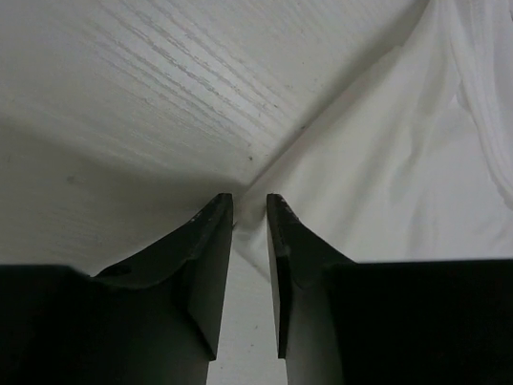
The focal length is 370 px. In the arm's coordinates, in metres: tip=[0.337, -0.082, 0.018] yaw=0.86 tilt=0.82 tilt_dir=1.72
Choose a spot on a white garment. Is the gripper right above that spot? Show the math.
White garment: pixel (416, 167)
Spot straight below the gripper: (236, 196)
Error right in the picture ≈ 0.123 m
Error up in the picture ≈ -0.010 m (as if seen from straight overhead; perspective puts the point's pixel above the landing spot)
Picture right, in the arm's axes = (cos(yaw), sin(yaw)) = (cos(0.86), sin(0.86)) = (0.652, 0.758)
Picture up, in the arm's axes = (-sin(yaw), cos(yaw)) = (-0.758, 0.652)
Move = error right × picture right + error up × picture up = 0.123 × (0.652, 0.758) + (-0.010) × (-0.758, 0.652) = (0.088, 0.087) m
Goal = tip + move = (0.337, -0.082) + (0.088, 0.087) = (0.425, 0.005) m
Length of the move = √(0.088² + 0.087²) = 0.124 m
Lined up (within 0.02 m)? 0.124 ≥ 0.02, so no
